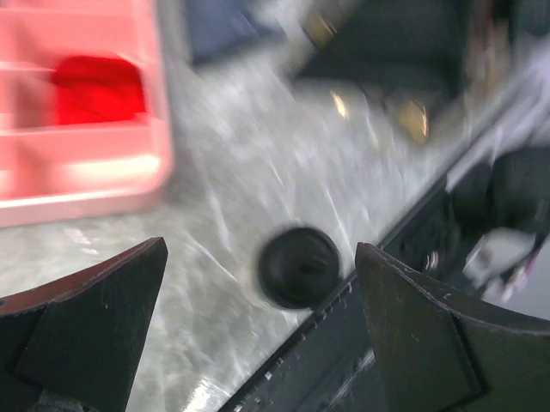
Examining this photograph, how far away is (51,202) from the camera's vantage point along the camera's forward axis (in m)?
0.237

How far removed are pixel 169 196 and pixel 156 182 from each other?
0.283ft

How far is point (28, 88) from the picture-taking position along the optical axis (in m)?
0.286

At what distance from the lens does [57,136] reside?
0.269 m

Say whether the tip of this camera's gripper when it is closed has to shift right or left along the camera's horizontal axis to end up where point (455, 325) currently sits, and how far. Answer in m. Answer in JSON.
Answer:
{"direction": "right", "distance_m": 0.042}

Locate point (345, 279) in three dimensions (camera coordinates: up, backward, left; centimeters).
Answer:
(-7.8, -36.7, -7.8)

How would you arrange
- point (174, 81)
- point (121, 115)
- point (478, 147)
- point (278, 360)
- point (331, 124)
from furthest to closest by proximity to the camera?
point (478, 147), point (331, 124), point (174, 81), point (278, 360), point (121, 115)

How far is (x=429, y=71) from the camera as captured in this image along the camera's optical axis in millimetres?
138

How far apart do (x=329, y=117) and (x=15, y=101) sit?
12.55 inches

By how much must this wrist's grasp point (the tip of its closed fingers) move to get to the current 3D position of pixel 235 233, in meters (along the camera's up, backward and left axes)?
(-0.008, -0.201, 0.034)

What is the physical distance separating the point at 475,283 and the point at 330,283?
263mm

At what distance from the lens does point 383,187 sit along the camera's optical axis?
41.4 centimetres

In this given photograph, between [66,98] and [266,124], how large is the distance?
7.95 inches

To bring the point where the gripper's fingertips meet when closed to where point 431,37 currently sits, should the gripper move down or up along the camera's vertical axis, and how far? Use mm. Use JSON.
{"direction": "up", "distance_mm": 86}

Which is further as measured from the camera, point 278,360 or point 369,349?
point 369,349

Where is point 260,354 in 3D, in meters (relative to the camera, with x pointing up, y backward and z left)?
(-0.141, -0.324, 0.013)

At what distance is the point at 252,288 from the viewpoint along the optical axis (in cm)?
33.9

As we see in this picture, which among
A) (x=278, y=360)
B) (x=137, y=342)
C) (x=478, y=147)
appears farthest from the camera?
(x=478, y=147)

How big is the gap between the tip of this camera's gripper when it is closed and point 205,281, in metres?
0.197

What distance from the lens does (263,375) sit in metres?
0.320

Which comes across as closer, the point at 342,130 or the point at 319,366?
the point at 319,366

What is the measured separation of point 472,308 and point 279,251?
0.172m

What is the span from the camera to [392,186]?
0.417 meters

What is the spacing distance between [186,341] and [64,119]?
22.0 cm

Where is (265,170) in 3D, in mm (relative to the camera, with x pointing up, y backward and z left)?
(42, -379, 9)

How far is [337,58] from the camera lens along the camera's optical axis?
0.150 metres
